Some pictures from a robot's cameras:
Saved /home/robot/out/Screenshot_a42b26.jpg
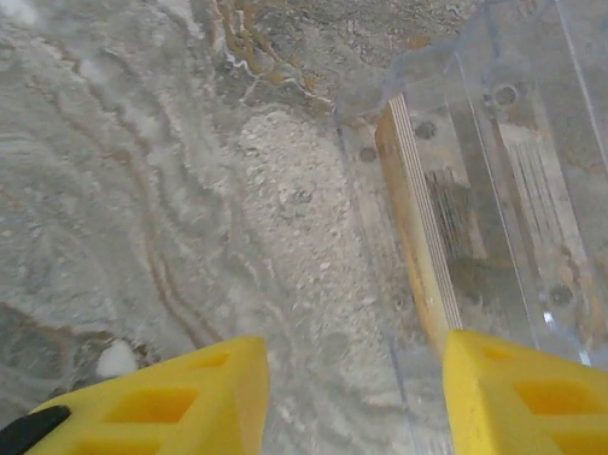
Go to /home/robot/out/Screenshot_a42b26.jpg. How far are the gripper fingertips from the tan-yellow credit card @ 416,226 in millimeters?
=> 96 mm
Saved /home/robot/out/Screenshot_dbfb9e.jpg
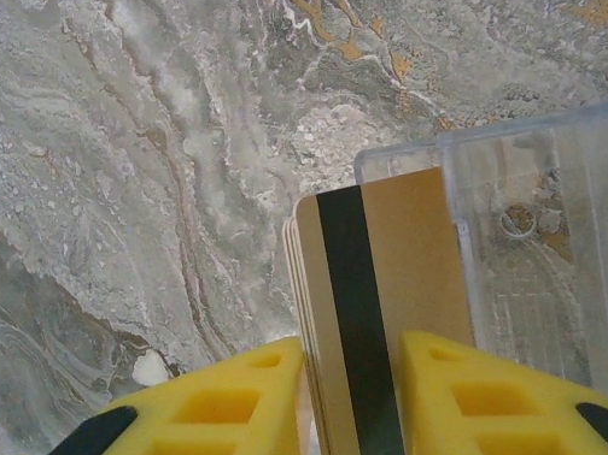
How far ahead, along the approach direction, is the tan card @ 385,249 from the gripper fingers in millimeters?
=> 8 mm
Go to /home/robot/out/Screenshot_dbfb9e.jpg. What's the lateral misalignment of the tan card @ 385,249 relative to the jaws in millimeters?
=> 6 mm right
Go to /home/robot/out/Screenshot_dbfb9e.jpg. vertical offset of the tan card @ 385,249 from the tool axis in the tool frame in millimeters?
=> 20 mm up
